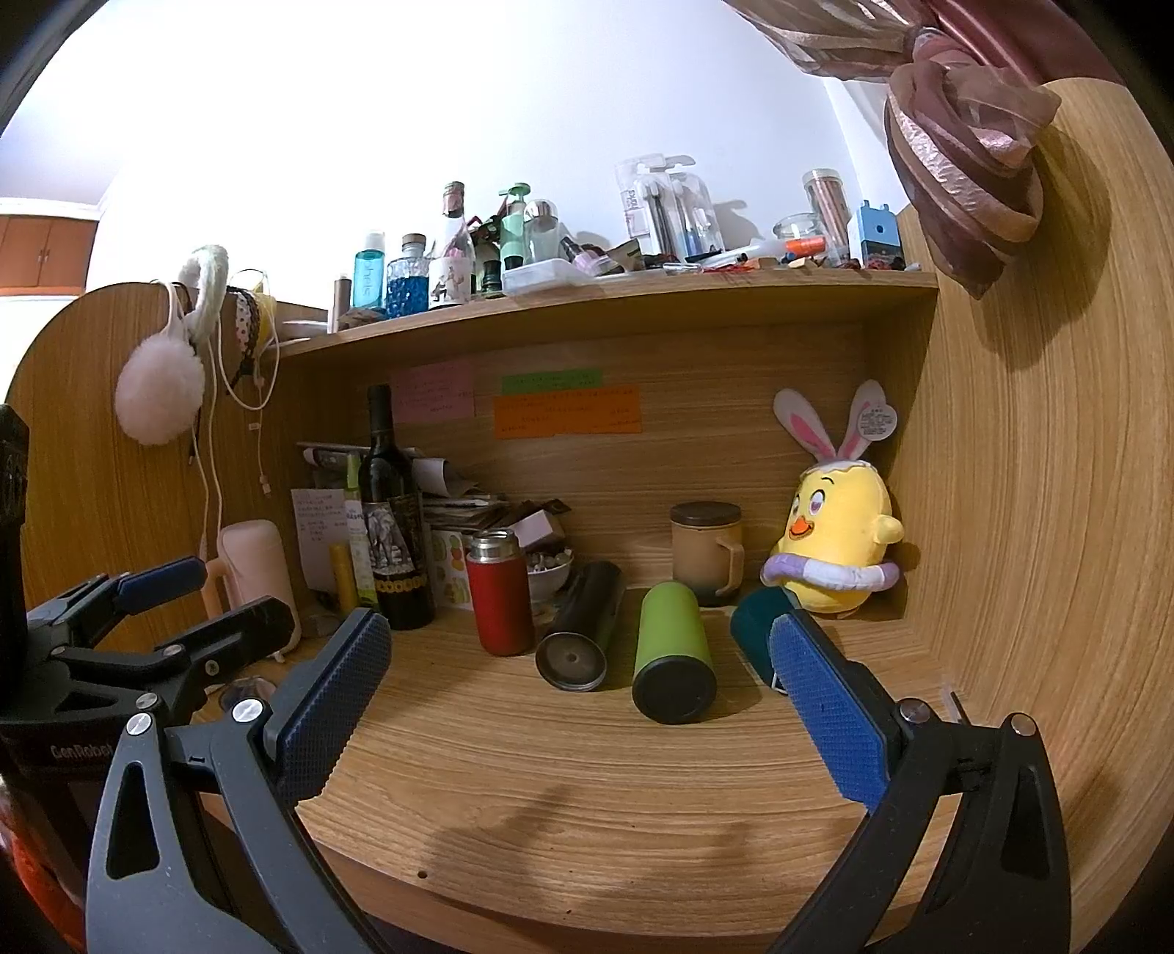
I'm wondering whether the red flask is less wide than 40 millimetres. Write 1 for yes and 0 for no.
0

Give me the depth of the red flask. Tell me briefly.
The camera is separated from the red flask by 434 millimetres.

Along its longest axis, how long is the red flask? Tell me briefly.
In real life, the red flask is about 133 millimetres long.

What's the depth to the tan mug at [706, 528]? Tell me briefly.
The tan mug at [706, 528] is at a depth of 510 millimetres.

